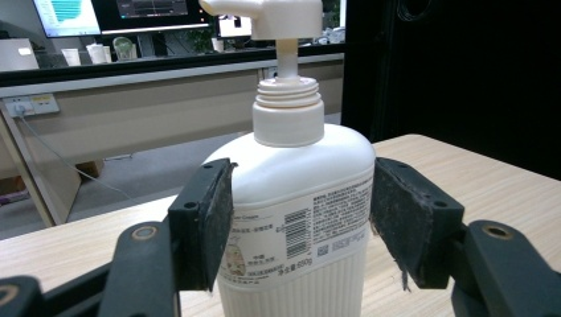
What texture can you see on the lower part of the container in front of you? It has fine vertical ridges running down it.
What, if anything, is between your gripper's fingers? A white pump bottle with a printed label is between my gripper's fingers.
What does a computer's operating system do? It manages the computer's hardware and lets other programs run on it.
Depth of the surface at (406, 239) from the viewer in cm? 8.1 cm
So how far away from us is the bottle at pixel (291, 198) in this picture in cm? 13.2 cm
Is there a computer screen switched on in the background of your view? Yes, there is.
So is the surface at (348, 102) further from the camera than 300 cm, would you say? nope
